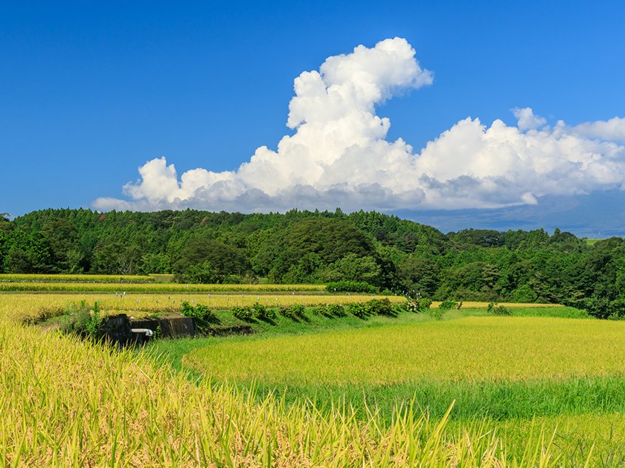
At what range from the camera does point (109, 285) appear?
49186 millimetres

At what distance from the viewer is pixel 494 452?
338 centimetres

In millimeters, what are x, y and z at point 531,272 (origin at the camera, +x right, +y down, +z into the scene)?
(29070, 5109, 78426)

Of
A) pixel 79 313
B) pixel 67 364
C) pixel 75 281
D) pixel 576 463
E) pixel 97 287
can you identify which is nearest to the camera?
pixel 576 463

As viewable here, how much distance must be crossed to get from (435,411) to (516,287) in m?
75.2

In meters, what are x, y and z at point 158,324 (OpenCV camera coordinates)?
(-6.09, 3.57, 22.97)

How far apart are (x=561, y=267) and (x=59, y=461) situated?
269ft

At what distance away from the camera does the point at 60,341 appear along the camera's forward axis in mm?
9046

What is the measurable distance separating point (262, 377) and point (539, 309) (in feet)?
156

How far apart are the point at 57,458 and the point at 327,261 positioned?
7657cm

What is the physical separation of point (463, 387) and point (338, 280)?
59812 millimetres

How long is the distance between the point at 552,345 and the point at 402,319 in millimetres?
18284

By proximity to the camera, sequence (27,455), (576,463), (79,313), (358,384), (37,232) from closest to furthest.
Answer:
(27,455), (576,463), (358,384), (79,313), (37,232)

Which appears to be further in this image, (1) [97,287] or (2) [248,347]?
(1) [97,287]

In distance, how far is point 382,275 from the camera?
7739cm

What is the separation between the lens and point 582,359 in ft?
57.3

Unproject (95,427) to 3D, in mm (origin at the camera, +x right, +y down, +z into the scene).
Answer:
(-1416, 1265, 3794)

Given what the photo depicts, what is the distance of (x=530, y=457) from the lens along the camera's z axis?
4216 mm

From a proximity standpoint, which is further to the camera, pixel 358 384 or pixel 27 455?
pixel 358 384

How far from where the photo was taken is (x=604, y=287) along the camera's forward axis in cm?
7143

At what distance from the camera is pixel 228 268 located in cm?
7922

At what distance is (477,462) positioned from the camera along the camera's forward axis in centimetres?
363

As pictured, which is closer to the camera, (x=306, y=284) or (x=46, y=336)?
(x=46, y=336)
